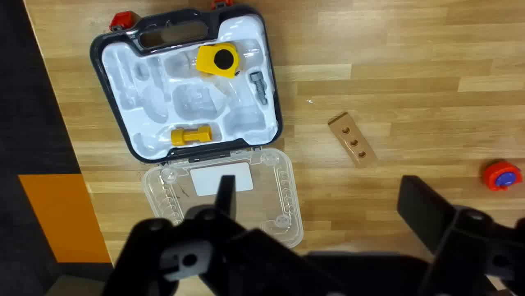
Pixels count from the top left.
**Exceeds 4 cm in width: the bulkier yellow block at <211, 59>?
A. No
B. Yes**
B

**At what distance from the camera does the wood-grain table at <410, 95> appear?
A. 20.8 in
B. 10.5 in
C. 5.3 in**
A

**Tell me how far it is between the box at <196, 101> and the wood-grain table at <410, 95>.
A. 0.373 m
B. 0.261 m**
A

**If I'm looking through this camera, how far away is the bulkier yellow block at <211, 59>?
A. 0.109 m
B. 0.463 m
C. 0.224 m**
B

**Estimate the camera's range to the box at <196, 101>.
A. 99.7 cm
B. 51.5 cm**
B

